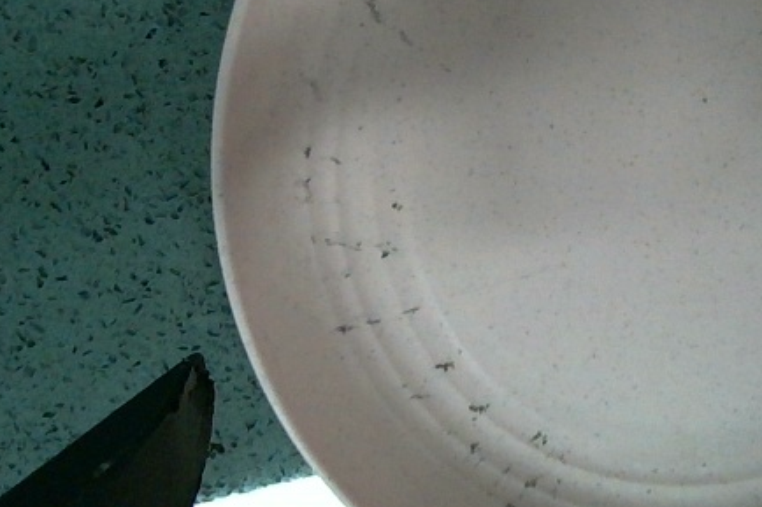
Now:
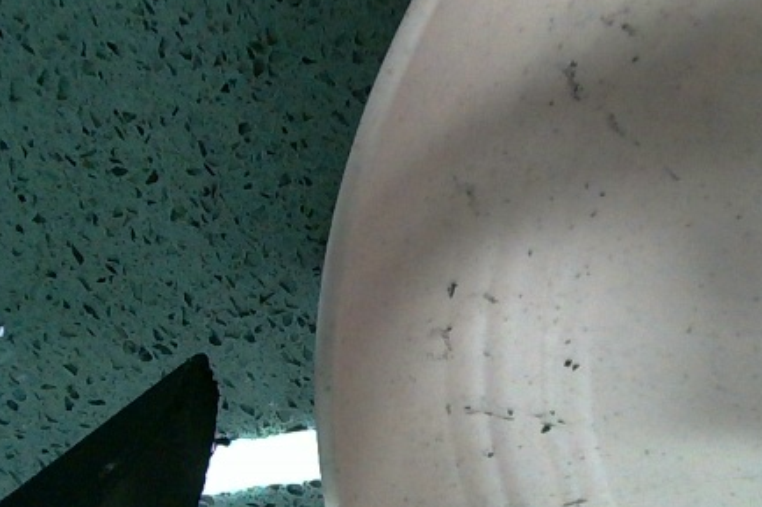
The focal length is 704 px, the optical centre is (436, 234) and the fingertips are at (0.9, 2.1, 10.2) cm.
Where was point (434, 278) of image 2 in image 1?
[294, 142]
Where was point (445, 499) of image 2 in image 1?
[315, 304]
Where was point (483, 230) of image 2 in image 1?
[326, 111]
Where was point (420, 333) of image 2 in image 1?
[287, 182]
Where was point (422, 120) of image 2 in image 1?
[270, 28]
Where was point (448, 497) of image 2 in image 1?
[318, 303]
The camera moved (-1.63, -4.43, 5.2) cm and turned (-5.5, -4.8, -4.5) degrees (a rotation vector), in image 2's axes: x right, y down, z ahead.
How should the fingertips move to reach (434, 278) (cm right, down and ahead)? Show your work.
Same point in image 1: (294, 142)
Lens distortion: small
Corrected for the turn = (294, 142) rotated by (5.5, 4.8, 4.5) degrees = (363, 65)
Disparity in y = 65 - 278 = -213 px
Pixels from centre = 65 - 234 = -169 px
Depth = (focal length * move down - pixels from centre * move ahead) / disparity = (704 * (-4.43) - (-169) * 5.2) / (-213) = (-3118.72 - (-878.8)) / (-213) = -2239.92 / (-213) = 10.5 cm
Right of the camera = (x - centre x) * depth / focal length = (434 - 436) * 10.5 / 704 = 0.0 cm
Down from the camera = (y - centre y) * depth / focal length = (278 - 234) * 10.5 / 704 = 0.7 cm
From the fingertips = (right, down, depth) - fingertips = (0.0, 0.7, 10.5) - (0.9, 2.1, 10.2) = (-0.9, -1.4, 0.3) cm
Between the fingers? maybe
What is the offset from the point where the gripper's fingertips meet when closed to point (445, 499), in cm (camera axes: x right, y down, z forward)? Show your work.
Same point in image 1: (315, 304)
Lens distortion: small
Corrected for the turn = (315, 304) rotated by (5.5, 4.8, 4.5) degrees = (373, 229)
Disparity in y = 229 - 499 = -270 px
Pixels from centre = 229 - 234 = -5 px
Depth = (focal length * move down - pixels from centre * move ahead) / disparity = (704 * (-4.43) - (-5) * 5.2) / (-270) = (-3118.72 - (-26)) / (-270) = -3092.72 / (-270) = 11.5 cm
Right of the camera = (x - centre x) * depth / focal length = (445 - 436) * 11.5 / 704 = 0.1 cm
Down from the camera = (y - centre y) * depth / focal length = (499 - 234) * 11.5 / 704 = 4.3 cm
From the fingertips = (right, down, depth) - fingertips = (0.1, 4.3, 11.5) - (0.9, 2.1, 10.2) = (-0.8, 2.2, 1.3) cm
Between the fingers? no
